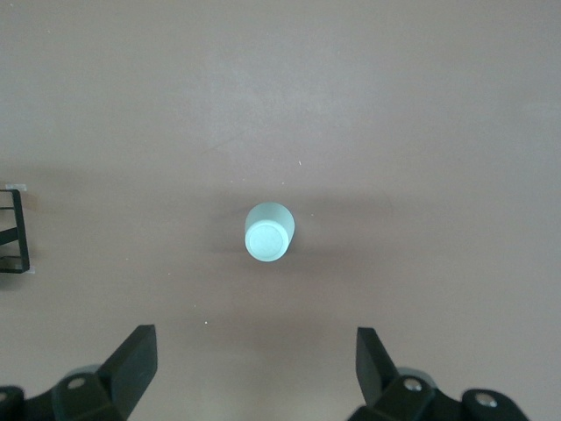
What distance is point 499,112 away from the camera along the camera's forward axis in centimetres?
48.2

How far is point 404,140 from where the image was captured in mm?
492

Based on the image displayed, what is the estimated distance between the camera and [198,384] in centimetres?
57.8

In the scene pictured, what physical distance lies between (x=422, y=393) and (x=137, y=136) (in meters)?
0.50

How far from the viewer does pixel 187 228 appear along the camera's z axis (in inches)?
20.58

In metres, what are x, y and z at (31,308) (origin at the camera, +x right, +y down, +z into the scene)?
(-0.413, 0.159, 0.552)

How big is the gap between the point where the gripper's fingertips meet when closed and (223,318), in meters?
0.41

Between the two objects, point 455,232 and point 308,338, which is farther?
point 308,338

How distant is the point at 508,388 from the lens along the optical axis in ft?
1.88

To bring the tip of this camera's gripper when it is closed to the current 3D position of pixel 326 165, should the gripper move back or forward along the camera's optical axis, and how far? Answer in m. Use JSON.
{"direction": "forward", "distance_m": 0.337}

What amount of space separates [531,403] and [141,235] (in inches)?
27.96

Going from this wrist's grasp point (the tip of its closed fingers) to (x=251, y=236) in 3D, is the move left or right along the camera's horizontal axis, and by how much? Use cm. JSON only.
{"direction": "left", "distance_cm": 3.0}

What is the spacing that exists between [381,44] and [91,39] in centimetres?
40.5

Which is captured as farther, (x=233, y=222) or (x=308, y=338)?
(x=308, y=338)

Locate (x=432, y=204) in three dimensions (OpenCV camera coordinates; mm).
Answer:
(226, -11, 510)

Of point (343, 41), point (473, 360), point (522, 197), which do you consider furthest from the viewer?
point (473, 360)

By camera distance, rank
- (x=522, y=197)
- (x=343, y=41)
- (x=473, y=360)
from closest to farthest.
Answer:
1. (x=343, y=41)
2. (x=522, y=197)
3. (x=473, y=360)

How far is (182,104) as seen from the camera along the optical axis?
48.6 centimetres

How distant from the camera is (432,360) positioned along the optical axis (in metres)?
0.56

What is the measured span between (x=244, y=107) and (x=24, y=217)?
384 millimetres

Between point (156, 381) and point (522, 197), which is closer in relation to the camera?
point (522, 197)

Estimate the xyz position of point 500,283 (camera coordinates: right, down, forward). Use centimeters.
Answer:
(34.7, 11.4, 53.4)

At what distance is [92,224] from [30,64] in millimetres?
242

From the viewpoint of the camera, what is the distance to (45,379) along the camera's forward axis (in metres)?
0.58

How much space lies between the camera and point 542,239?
0.52 m

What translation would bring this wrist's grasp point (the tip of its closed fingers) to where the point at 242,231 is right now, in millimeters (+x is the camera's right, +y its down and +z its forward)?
(-51, -30, 359)

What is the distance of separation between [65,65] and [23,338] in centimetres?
44.7
